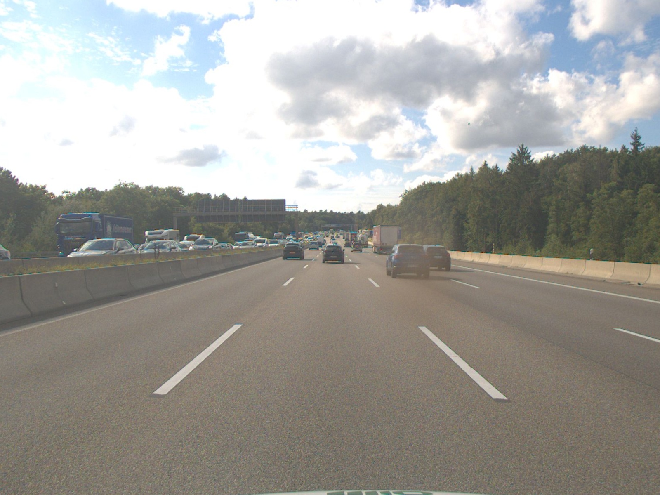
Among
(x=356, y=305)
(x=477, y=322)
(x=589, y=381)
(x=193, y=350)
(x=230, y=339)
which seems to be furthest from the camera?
(x=356, y=305)

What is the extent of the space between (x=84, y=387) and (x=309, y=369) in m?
2.62

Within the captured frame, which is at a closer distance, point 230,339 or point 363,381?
point 363,381

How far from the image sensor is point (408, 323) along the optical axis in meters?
13.1

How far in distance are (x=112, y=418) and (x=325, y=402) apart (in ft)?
6.45

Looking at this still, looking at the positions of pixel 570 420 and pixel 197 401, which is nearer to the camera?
pixel 570 420

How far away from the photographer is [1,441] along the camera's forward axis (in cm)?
519

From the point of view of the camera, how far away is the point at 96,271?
58.5 ft

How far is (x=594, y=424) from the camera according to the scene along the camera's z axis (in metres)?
5.79

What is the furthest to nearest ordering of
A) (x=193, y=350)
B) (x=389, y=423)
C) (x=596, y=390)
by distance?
(x=193, y=350), (x=596, y=390), (x=389, y=423)

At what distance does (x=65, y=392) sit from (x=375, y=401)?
3.23 metres

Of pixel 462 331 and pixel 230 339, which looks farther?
pixel 462 331

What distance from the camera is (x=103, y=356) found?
9.11m

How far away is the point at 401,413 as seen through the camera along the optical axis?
6111mm

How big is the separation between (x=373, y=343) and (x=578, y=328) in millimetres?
4546

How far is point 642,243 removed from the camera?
7691 cm

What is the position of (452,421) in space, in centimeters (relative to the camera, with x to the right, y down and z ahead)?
(108, 147, 588)

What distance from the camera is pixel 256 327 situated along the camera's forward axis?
12.4 m

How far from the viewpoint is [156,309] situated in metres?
15.7

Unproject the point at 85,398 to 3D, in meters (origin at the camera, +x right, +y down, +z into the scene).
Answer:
(-2.43, 1.43, 6.67)

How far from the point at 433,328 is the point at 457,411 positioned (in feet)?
19.9

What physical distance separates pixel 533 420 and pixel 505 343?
15.5 feet

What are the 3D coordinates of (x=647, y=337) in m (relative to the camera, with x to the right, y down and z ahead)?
(5.39, 1.46, 11.22)
